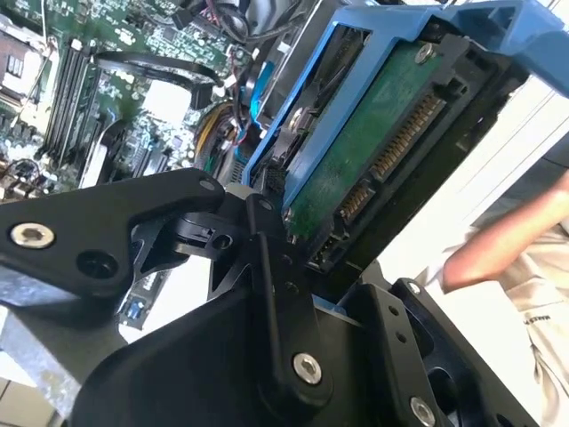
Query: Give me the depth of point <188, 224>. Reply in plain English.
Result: Depth: 102 mm.
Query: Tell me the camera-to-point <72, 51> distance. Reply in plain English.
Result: 361 mm or so.
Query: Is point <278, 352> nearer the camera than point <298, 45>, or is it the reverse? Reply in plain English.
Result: Point <278, 352> is nearer the lens.
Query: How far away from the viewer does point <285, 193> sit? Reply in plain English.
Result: It's about 140 mm away.
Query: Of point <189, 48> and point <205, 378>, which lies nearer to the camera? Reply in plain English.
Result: Point <205, 378>.
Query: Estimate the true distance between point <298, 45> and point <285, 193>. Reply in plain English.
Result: My estimate is 162 mm.
